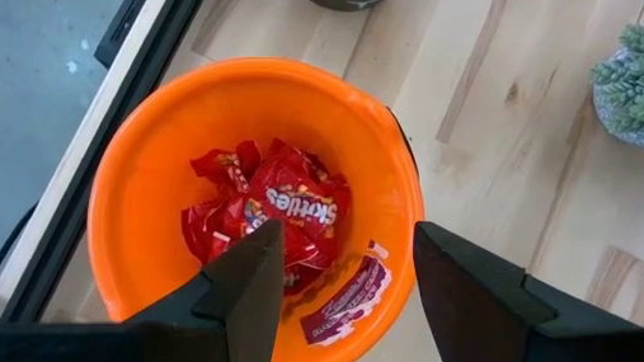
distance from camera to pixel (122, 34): 68 cm
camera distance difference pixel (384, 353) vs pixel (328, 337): 12 cm
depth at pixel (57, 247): 31 cm
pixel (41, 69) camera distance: 111 cm
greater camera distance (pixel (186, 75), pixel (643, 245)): Pixel (643, 245)
